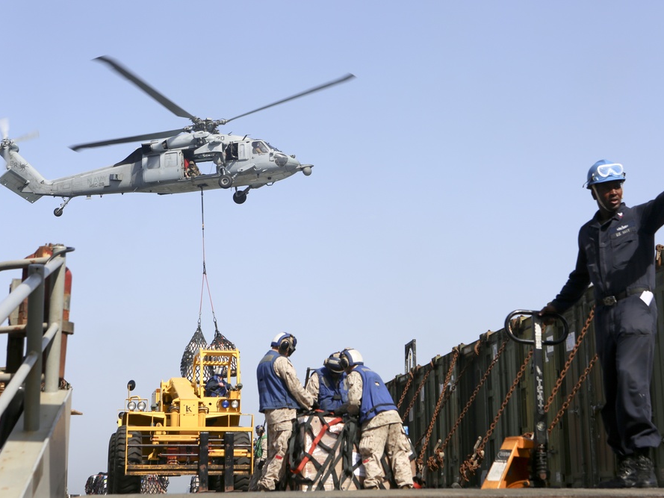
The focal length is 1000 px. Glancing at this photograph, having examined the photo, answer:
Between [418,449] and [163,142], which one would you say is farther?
[163,142]

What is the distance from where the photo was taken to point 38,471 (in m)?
3.36

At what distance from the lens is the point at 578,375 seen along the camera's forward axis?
8.03 m

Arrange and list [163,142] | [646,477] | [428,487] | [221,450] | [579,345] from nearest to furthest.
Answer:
[646,477] < [579,345] < [428,487] < [221,450] < [163,142]

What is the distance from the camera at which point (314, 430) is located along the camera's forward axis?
8775 millimetres

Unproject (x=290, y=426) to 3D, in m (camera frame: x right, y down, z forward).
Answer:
(-0.38, 1.64, 9.19)

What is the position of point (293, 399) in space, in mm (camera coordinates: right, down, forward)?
(-354, 1394, 9277)

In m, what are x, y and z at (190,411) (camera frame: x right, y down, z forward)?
(-2.39, 2.76, 16.93)

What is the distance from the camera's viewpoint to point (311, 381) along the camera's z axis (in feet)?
32.1

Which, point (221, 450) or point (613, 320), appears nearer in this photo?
point (613, 320)

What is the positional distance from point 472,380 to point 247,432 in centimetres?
622

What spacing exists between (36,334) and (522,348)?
6.42m

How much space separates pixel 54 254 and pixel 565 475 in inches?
223

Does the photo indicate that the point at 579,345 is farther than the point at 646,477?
Yes

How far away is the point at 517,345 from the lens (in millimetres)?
9375

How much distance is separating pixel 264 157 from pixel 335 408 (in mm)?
21236

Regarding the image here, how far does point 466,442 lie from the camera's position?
36.8ft

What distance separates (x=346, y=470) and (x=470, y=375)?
2.83m

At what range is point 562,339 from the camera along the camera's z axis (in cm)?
569

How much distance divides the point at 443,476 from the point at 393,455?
3270 millimetres

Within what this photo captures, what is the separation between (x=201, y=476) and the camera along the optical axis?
52.3 ft

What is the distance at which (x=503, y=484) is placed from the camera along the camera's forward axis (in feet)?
18.9

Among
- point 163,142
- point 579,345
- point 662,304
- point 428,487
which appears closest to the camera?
point 662,304
